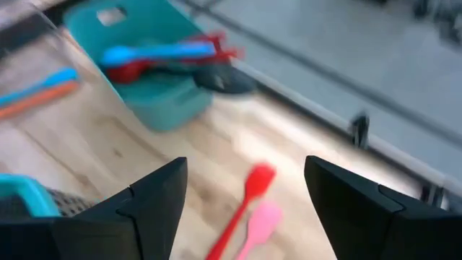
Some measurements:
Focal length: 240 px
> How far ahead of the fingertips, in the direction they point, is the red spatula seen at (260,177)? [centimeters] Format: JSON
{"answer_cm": 25.6}
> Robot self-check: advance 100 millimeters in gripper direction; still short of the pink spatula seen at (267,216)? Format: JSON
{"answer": true}
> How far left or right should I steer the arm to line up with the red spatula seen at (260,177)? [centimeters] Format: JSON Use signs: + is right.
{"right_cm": 4.3}
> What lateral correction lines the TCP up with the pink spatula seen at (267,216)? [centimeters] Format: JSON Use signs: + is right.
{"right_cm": 5.0}
